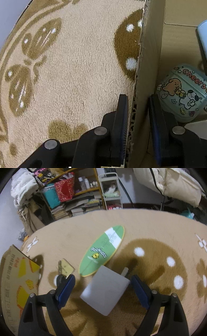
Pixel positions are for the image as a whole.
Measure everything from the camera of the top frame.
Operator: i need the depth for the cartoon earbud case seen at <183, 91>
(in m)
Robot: 0.144 meters
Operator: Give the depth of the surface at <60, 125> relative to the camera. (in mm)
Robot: 216 millimeters
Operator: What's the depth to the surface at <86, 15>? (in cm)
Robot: 25.3 centimeters
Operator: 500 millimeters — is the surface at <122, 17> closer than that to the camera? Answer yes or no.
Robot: yes
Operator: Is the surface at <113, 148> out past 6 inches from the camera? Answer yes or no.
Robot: no
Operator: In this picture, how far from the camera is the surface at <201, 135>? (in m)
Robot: 0.131 meters
